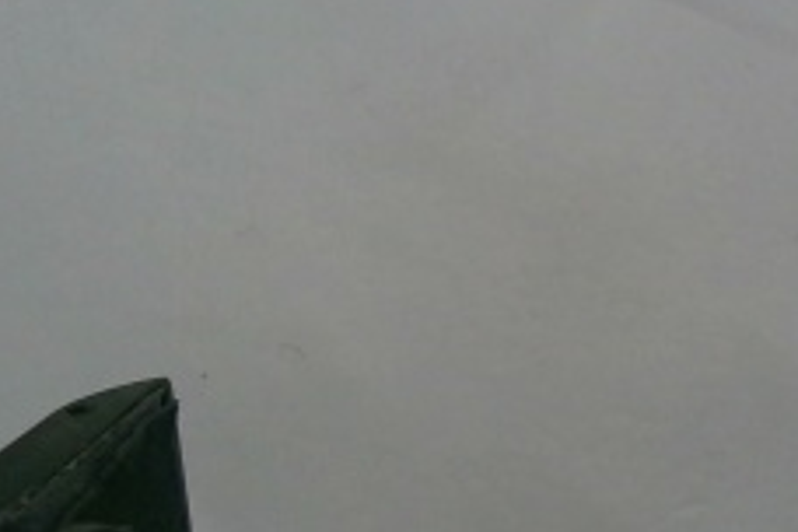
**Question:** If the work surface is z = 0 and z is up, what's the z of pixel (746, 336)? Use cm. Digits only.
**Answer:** 0.0

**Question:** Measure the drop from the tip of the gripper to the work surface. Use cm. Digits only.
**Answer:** 5.6

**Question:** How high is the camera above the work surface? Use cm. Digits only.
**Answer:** 16.0

